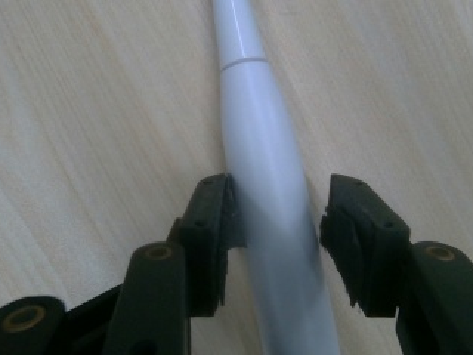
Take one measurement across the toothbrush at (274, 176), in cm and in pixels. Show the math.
Physical size ≈ 2.1 cm
Endpoints: (233, 185), (302, 171)
Size in the image = √((302 − 233)² + (185 − 171)²) = 70 px
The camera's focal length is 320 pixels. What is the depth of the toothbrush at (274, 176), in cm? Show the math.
Depth = focal length × physical size / size in the image = 320 × 2.1 / 70 = 9.6 cm
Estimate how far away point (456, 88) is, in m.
0.126
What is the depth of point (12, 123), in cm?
11.6
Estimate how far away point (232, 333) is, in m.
0.124
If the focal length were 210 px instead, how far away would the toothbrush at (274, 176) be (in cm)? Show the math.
Depth = focal length × physical size / size in the image = 210 × 2.1 / 70 = 6.3 cm
